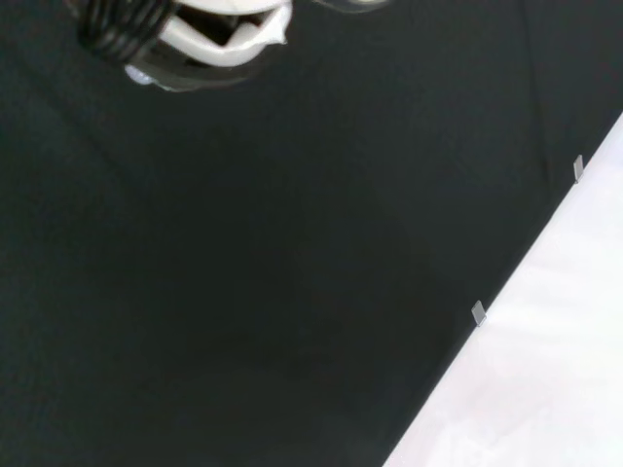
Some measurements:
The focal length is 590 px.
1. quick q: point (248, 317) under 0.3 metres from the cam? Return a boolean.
false
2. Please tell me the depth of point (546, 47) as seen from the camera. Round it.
~67 centimetres
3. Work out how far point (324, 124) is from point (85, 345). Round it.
~23 centimetres
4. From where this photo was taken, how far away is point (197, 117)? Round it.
~38 centimetres
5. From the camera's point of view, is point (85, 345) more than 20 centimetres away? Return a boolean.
true
